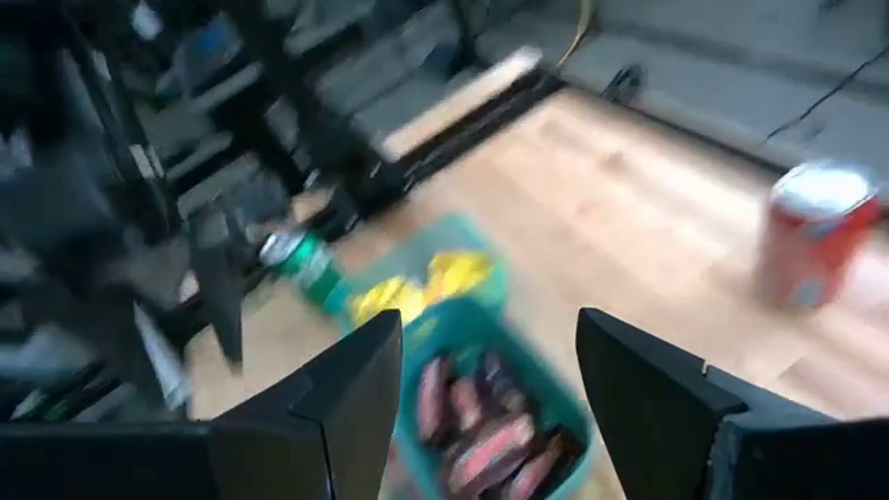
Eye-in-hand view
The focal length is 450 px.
| TCP approach distance the red can | 218 millimetres. |
| the red can L-R distance from jaws | Right by 258 millimetres. |
